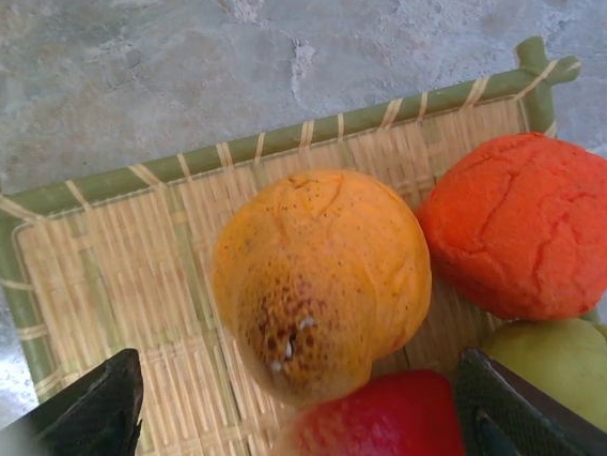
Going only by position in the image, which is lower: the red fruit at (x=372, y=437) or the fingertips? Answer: the red fruit at (x=372, y=437)
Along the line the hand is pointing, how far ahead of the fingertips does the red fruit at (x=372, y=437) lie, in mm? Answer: 12 millimeters
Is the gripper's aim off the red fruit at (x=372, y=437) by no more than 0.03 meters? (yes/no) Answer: no
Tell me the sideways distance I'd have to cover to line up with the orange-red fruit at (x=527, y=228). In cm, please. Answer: 6.2 centimeters to the right
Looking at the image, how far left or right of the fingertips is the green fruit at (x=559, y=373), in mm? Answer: 74 millimeters to the right
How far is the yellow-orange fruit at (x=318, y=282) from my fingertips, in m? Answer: 0.024 meters
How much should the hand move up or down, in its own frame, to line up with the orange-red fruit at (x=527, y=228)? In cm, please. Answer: 2.1 centimeters up
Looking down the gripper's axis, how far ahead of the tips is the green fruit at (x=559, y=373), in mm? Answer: 17 millimeters
